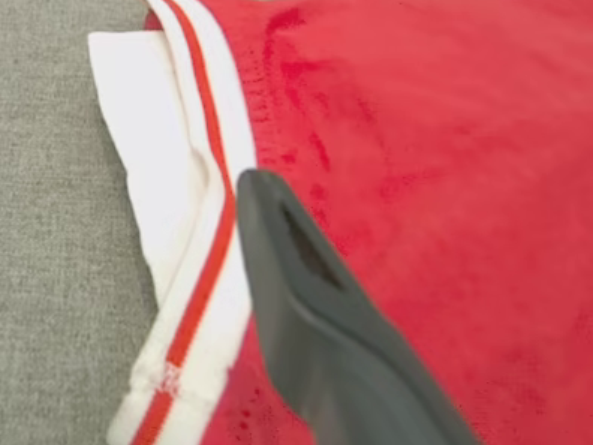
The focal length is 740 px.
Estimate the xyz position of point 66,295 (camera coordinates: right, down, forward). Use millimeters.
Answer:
(-52, 18, 166)

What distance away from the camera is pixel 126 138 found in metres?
0.176

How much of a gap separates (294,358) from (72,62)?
0.162 meters

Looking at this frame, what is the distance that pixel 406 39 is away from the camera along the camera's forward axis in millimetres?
208

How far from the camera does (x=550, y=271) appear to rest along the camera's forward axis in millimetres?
164

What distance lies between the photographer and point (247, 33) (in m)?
0.200

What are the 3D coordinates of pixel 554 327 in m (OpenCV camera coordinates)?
(0.046, 0.019, 0.158)

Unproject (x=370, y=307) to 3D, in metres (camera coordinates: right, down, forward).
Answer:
(0.008, 0.009, 0.087)

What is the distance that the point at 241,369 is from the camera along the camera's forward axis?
13.5cm

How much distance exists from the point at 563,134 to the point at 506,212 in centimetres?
2.8

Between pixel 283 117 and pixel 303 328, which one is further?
pixel 283 117

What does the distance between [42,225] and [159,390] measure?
0.067 metres

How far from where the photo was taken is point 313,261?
93 mm

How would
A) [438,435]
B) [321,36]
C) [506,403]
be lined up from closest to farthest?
1. [438,435]
2. [506,403]
3. [321,36]

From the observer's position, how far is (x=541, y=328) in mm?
157

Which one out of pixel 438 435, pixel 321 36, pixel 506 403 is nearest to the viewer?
pixel 438 435

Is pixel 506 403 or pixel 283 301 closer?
pixel 283 301

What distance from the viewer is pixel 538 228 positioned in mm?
169

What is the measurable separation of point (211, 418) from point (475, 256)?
6.5 centimetres

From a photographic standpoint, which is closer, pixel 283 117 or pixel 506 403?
pixel 506 403

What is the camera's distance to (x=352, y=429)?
0.077 meters

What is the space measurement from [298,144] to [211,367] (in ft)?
0.215
